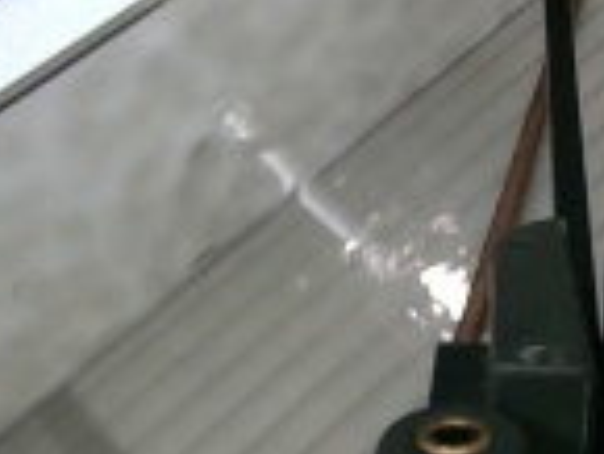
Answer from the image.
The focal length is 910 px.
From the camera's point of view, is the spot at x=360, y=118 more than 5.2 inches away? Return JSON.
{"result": true}
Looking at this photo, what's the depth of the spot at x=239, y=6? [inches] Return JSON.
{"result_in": 8.0}
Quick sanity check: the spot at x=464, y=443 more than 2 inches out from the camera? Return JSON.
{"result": true}
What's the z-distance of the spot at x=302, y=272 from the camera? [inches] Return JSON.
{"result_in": 9.1}
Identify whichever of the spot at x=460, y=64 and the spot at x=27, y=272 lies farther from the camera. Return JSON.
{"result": "spot at x=460, y=64"}
